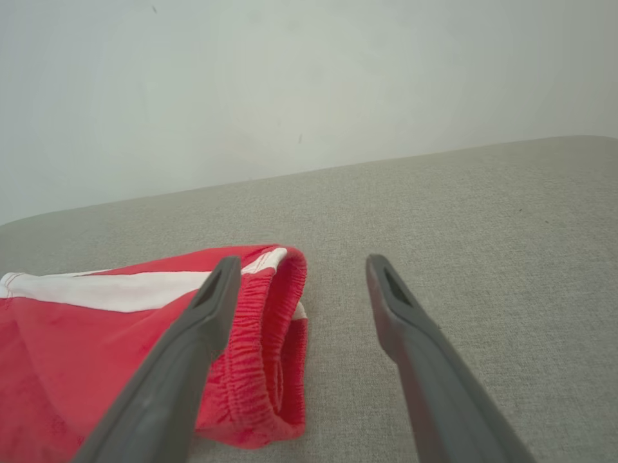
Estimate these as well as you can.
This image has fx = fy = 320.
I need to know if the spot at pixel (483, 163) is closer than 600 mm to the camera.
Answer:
yes
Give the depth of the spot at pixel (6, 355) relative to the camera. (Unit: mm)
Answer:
211 mm
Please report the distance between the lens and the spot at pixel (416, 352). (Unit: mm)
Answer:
69 mm
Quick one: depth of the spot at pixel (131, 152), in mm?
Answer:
621 mm
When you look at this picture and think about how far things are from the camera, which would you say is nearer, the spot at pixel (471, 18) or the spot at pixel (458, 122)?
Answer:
the spot at pixel (471, 18)
